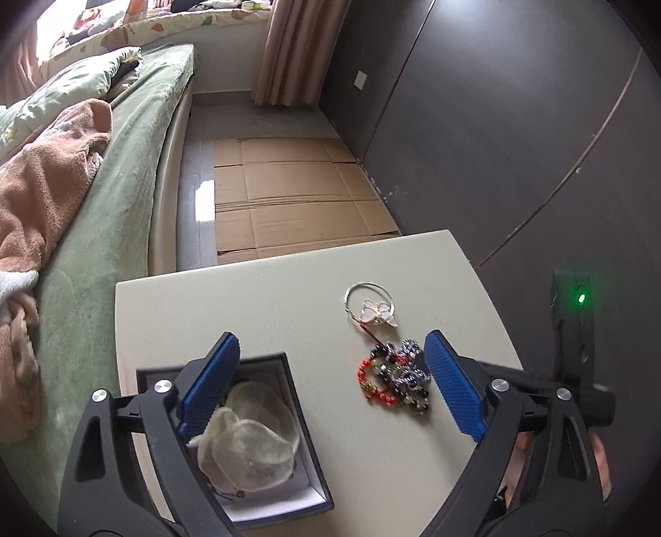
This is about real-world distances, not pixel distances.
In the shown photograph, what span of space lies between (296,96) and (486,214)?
1314 mm

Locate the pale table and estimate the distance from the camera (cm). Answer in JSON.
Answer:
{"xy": [289, 298], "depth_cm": 24.0}

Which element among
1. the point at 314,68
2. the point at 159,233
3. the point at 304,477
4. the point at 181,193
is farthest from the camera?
the point at 314,68

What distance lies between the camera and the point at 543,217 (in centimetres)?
46.1

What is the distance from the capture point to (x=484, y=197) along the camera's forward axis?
62.3 cm

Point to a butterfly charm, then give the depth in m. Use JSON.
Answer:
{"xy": [372, 308], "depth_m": 0.254}

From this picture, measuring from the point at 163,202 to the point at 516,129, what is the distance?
0.902 meters

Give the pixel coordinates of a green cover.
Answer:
(103,207)

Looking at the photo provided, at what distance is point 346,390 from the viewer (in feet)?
0.677

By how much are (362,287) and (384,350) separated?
73 millimetres

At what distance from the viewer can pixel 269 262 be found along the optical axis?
0.839 feet

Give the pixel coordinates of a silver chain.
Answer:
[414,376]

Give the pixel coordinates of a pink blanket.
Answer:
(37, 186)

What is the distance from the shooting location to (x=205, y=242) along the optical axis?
29.37 inches

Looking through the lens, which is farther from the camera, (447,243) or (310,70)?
(310,70)

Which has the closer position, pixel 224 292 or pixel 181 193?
pixel 224 292

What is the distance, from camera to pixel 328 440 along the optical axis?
0.580ft

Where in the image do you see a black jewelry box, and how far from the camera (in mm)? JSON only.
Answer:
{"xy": [306, 441], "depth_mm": 131}

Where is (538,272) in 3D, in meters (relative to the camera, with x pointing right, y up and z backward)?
(0.538, -0.018, -0.493)

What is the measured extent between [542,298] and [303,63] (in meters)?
1.546

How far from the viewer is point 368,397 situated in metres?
0.206

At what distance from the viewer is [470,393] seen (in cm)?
6.8

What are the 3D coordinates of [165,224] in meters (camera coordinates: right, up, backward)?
(-0.375, 0.094, -0.485)
